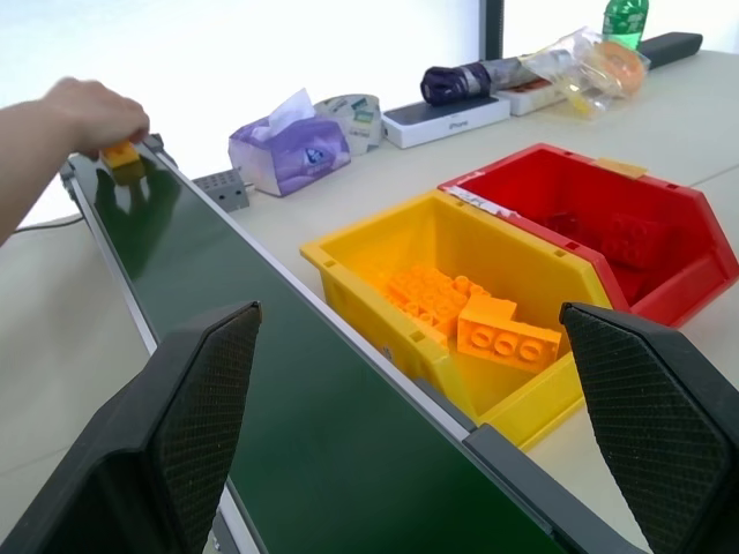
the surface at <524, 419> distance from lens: 0.226 metres
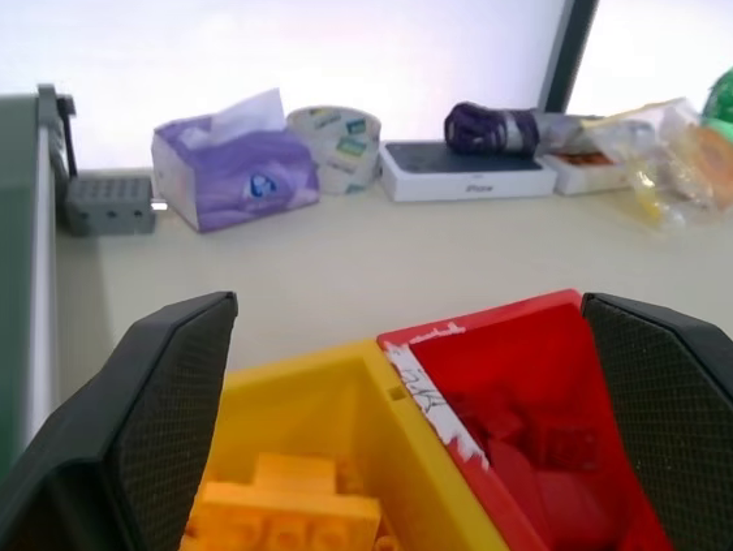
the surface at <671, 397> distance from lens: 0.075 metres
